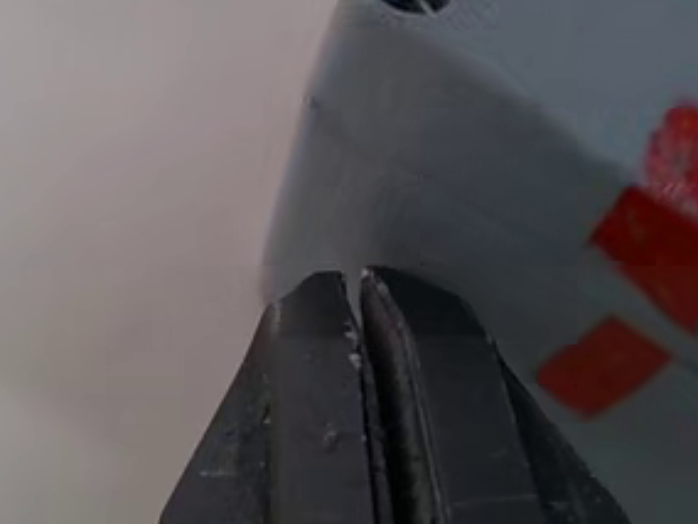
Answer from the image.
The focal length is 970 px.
**Question:** Tell me if the point at 269,252 is nearer to the camera than 5 centimetres.
**Answer:** No

**Question:** How far is the point at 87,404 from where the picture was taken? Round it.
**Answer:** 11 centimetres

**Question:** Any idea how far the point at 87,404 is from the point at 254,498? Round it.
**Answer:** 5 centimetres

**Question:** I want to know how far the point at 650,424 is from the camera. Round it.
**Answer:** 9 centimetres

**Question:** Can you tell if the point at 421,476 is more than 5 centimetres away from the camera?
**Answer:** Yes

**Question:** Report the depth value at the point at 605,318. Round it.
**Answer:** 8 centimetres

**Question:** Estimate the distance between the camera and the point at 463,350. Round it.
**Answer:** 8 centimetres

**Question:** Could you tell me how far apart the point at 463,350 and the point at 650,424 really are? Round it.
**Answer:** 2 centimetres

